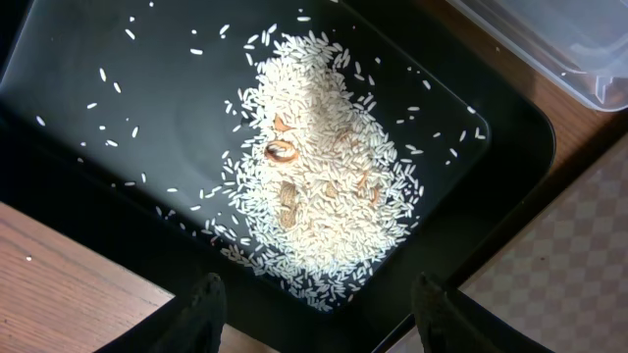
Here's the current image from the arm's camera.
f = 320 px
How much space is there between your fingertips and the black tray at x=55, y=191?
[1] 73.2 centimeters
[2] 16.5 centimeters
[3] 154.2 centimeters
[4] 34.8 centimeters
[2]
